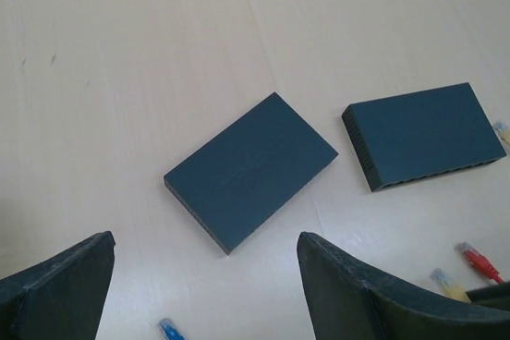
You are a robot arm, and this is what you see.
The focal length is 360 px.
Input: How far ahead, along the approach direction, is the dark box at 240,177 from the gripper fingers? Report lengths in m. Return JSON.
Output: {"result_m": 0.165}
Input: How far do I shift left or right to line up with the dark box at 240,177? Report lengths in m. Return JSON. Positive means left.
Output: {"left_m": -0.028}
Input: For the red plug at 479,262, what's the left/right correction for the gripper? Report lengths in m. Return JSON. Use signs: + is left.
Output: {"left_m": -0.279}
